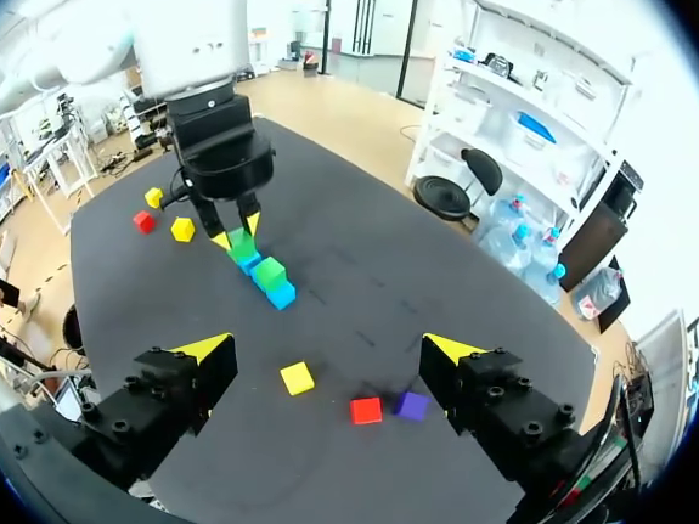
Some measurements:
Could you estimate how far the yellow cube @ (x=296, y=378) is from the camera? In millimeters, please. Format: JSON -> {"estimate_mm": 268}
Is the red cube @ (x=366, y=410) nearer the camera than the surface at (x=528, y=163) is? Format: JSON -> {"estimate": true}
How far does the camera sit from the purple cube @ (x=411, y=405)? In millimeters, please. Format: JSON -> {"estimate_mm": 263}
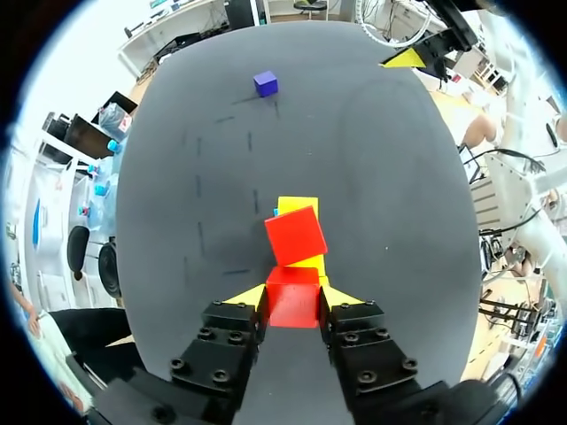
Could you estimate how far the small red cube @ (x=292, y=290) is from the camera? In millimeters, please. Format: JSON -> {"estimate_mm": 100}
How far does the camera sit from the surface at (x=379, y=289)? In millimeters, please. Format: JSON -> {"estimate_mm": 213}
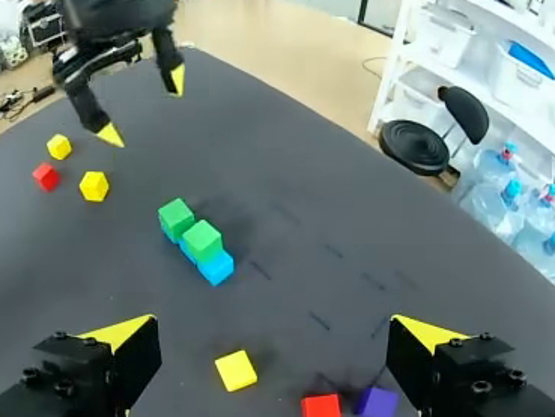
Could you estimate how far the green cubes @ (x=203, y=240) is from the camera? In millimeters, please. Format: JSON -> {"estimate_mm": 318}
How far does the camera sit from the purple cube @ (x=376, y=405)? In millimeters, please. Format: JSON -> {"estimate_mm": 246}
